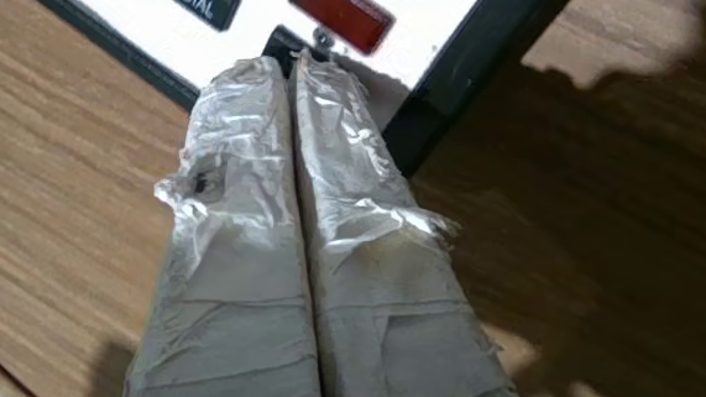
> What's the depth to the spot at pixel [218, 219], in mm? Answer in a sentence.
The spot at pixel [218, 219] lies at roughly 90 millimetres from the camera.
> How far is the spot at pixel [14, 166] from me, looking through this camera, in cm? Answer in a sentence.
Looking through the camera, the spot at pixel [14, 166] is about 20.3 centimetres away.
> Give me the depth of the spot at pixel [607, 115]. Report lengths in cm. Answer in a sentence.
Relative to the camera, the spot at pixel [607, 115] sits at a depth of 14.7 centimetres.
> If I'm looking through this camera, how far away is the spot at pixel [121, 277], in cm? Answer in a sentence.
Along the camera's viewing axis, the spot at pixel [121, 277] is 20.6 centimetres out.
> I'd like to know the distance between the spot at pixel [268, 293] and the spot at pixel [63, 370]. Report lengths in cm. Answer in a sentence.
The direct distance between the spot at pixel [268, 293] and the spot at pixel [63, 370] works out to 17.5 centimetres.
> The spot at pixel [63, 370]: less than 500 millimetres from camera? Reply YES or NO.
YES
